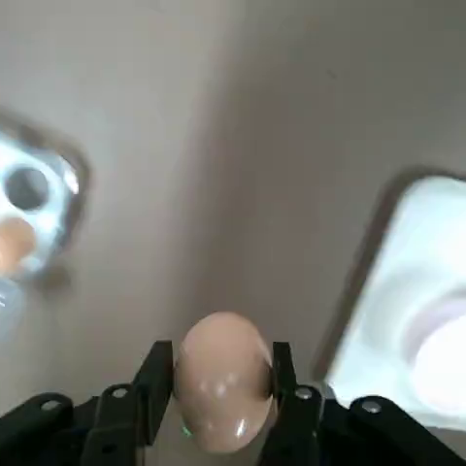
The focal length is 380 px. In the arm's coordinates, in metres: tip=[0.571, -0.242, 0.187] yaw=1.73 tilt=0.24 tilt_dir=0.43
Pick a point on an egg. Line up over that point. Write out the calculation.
Egg: at (221, 380)
Going straight down, the gripper lands at: (223, 360)
Error right in the picture ≈ -0.001 m
Error up in the picture ≈ 0.004 m
Picture right, in the arm's axes = (cos(yaw), sin(yaw)) = (cos(1.73), sin(1.73)) = (-0.159, 0.987)
Picture up, in the arm's axes = (-sin(yaw), cos(yaw)) = (-0.987, -0.159)
Move = error right × picture right + error up × picture up = -0.001 × (-0.159, 0.987) + 0.004 × (-0.987, -0.159) = (-0.004, -0.002) m
Target = tip + move = (0.571, -0.242) + (-0.004, -0.002) = (0.567, -0.244) m
Distance to move = √((-0.004)² + (-0.002)²) = 0.004 m
Lined up to begin with (within 0.02 m)? 0.004 < 0.02, so yes
